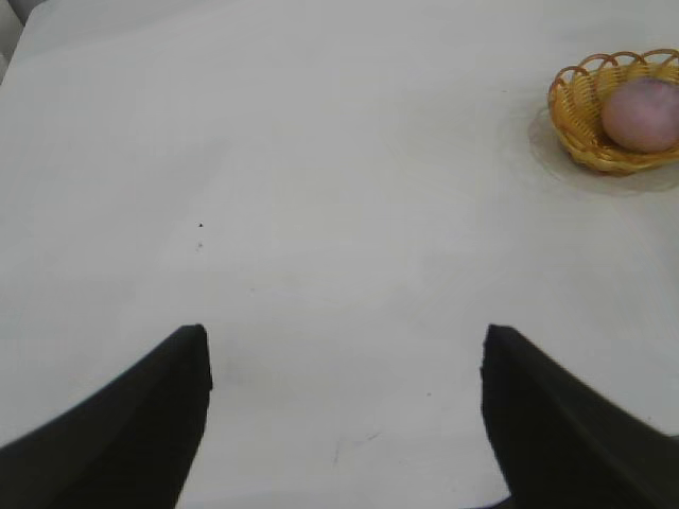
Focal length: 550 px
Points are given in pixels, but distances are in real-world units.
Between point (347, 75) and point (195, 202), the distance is 20.2 centimetres.
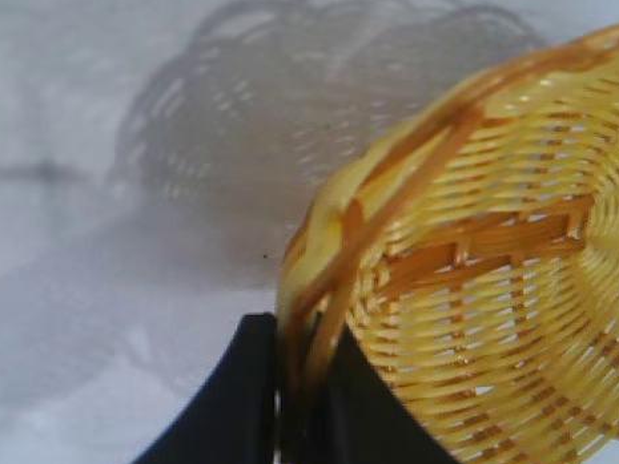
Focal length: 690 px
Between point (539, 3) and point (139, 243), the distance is 16.0 centimetres.
